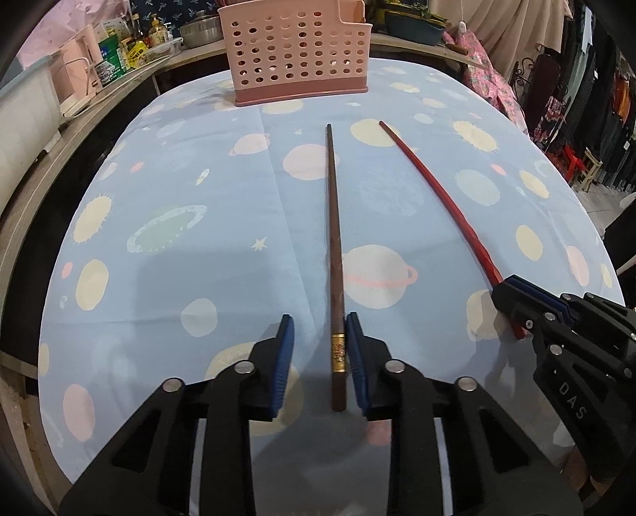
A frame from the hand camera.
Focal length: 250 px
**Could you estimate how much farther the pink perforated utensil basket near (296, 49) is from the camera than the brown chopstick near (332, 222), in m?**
around 0.053 metres

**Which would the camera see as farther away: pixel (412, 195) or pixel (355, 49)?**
pixel (355, 49)

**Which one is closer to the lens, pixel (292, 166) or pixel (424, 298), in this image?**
pixel (424, 298)

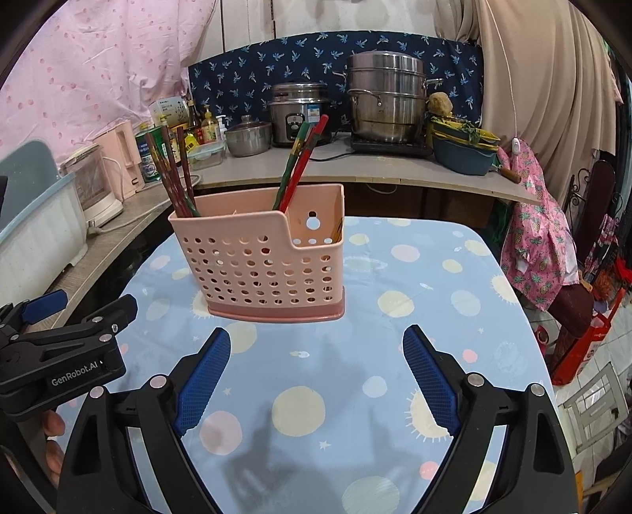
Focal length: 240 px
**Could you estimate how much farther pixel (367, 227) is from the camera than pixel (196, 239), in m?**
around 0.216 metres

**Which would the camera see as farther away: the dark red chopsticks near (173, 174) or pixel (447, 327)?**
pixel (447, 327)

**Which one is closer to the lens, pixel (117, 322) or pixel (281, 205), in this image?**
pixel (117, 322)

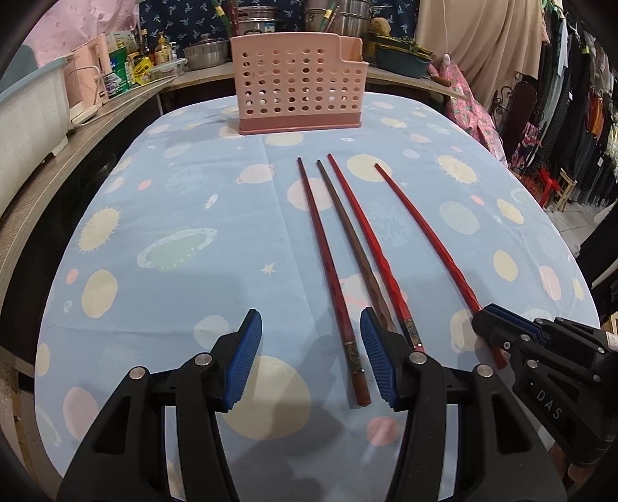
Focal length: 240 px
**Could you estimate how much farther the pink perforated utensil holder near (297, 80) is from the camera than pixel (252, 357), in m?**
around 0.150 metres

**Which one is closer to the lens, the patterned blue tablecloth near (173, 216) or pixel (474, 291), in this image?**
pixel (474, 291)

